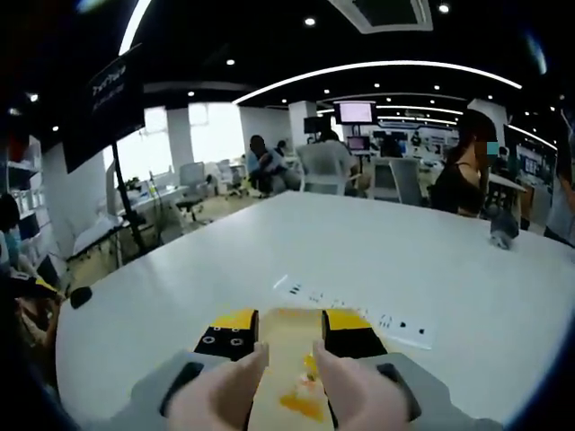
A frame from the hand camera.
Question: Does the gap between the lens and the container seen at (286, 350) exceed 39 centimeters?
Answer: No

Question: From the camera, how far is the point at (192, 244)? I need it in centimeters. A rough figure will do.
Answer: 54 centimeters

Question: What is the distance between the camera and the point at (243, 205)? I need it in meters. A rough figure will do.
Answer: 3.52 meters

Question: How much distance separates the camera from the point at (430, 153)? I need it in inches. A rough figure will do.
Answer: 168 inches

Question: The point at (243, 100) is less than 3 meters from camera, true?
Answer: No

